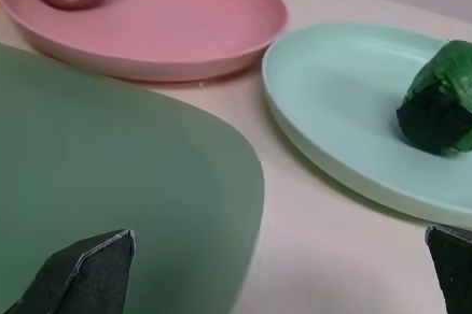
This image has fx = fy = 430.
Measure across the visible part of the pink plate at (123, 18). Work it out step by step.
True size ≈ 17.6 cm
Opposite edges: (12, 18), (287, 18)
Apparent size = 287 - 12 = 275 px
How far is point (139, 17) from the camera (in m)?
0.312
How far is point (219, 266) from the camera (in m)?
0.167
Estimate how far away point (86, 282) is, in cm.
7.4
